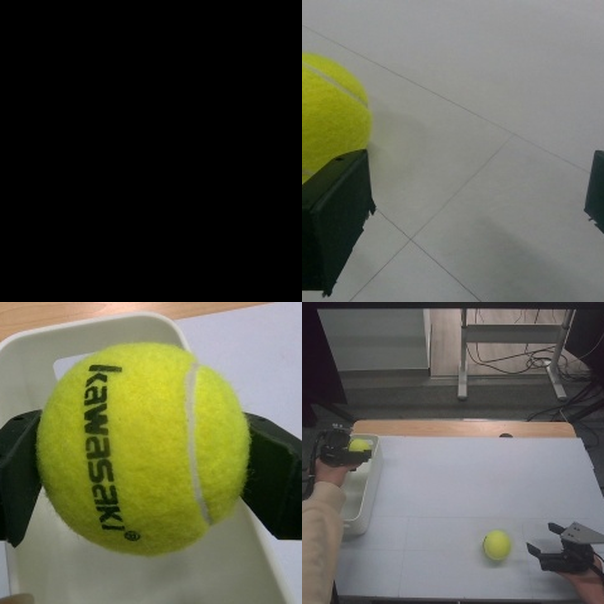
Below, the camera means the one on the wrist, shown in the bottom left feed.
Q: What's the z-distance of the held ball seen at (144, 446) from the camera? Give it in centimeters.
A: 7.1 cm
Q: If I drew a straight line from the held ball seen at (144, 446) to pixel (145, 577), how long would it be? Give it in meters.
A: 0.142 m
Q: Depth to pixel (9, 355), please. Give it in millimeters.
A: 135 mm
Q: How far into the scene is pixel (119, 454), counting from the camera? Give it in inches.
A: 2.8 in
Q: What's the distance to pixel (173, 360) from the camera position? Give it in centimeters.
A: 8.0 cm
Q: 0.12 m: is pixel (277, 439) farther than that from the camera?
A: no
